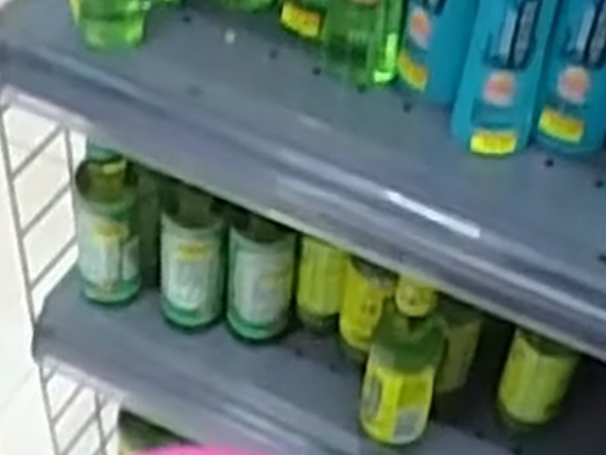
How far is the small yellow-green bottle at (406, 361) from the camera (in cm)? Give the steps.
Opposite edges: (420, 281), (386, 444)
Actual size ≈ 9.2 cm
Size in the image = √((420 - 386)² + (444 - 281)²) = 167 px
Focal length ≈ 1260 px
Distance = focal length · actual size / size in the image = 1260 · 9.2 / 167 = 69.4 cm
